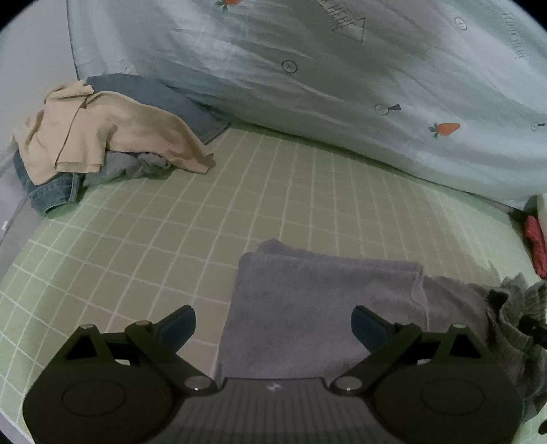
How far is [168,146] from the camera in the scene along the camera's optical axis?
370 mm

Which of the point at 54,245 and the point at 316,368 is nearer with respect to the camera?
the point at 316,368

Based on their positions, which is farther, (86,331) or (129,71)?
(129,71)

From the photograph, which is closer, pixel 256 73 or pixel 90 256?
pixel 90 256

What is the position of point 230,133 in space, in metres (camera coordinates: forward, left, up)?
(0.487, 0.082, 0.241)

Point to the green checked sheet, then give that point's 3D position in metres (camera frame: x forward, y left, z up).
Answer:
(205, 239), at (0.301, 0.078, 0.013)

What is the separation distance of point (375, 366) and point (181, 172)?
1.295 feet

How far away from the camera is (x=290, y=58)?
34.6 centimetres

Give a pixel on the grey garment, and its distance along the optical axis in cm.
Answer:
[307,307], 24.6 cm

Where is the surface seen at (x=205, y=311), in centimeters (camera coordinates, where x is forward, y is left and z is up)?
(24.3, 6.4, -6.0)

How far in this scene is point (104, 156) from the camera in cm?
33.6

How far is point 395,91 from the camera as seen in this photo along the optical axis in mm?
346

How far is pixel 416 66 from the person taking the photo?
0.295 meters

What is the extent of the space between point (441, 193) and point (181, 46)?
0.641 m

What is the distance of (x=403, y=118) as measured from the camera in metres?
0.382

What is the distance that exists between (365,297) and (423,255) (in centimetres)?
16.0

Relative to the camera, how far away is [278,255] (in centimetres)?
27.4

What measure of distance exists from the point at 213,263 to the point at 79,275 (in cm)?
16.7

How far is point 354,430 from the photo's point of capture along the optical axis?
42 mm
